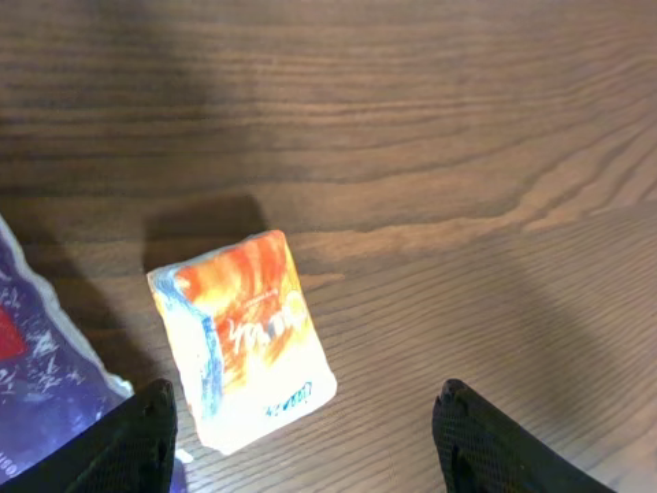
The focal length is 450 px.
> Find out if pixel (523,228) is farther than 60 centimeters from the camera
No
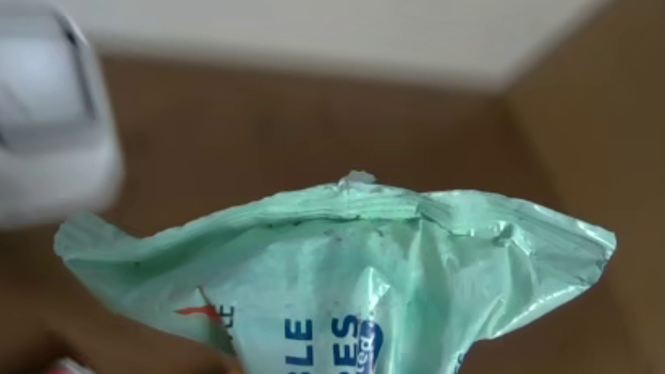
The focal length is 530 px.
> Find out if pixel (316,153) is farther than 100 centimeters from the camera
No
